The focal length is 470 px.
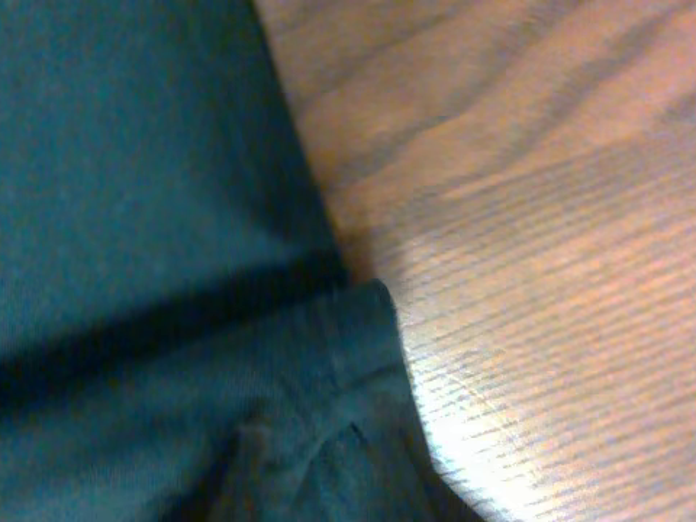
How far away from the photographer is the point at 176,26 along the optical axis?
0.417ft

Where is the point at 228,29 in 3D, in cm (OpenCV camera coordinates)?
(-3.4, -6.5, 12.9)

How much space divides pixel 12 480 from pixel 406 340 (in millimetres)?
143

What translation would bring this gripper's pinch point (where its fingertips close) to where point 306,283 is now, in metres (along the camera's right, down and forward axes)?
(-0.006, -0.027, 0.050)

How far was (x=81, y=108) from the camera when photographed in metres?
0.131

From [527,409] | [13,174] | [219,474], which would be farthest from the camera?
[527,409]

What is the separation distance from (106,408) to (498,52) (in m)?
0.164

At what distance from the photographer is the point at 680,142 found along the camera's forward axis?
0.468ft

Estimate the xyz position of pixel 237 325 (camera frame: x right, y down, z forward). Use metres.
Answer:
(-0.035, 0.020, 0.146)

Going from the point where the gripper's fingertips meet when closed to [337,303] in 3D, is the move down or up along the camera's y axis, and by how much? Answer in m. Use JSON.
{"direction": "up", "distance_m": 0.021}

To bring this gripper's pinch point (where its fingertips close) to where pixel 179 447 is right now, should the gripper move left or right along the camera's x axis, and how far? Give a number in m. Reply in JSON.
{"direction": "left", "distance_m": 0.050}

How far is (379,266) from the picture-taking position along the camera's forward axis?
0.480 ft

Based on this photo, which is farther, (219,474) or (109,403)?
(109,403)

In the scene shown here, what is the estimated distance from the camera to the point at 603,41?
0.446 feet

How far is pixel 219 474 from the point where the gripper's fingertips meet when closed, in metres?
0.032

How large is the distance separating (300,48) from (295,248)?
5.8cm

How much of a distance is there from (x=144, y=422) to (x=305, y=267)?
76 millimetres

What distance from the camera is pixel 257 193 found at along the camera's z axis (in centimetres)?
14.0

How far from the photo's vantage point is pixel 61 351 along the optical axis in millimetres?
148

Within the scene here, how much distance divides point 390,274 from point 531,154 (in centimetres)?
5.4

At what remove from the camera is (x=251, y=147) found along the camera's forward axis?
0.137 metres

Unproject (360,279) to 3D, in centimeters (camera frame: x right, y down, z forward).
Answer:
(0.4, 0.6, 14.7)

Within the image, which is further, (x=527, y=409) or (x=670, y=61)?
(x=527, y=409)

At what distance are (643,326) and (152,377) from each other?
0.158m

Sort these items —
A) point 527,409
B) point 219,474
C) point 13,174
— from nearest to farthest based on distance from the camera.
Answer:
point 219,474 < point 13,174 < point 527,409

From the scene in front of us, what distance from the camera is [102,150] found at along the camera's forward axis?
13.5 centimetres

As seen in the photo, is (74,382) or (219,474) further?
(74,382)
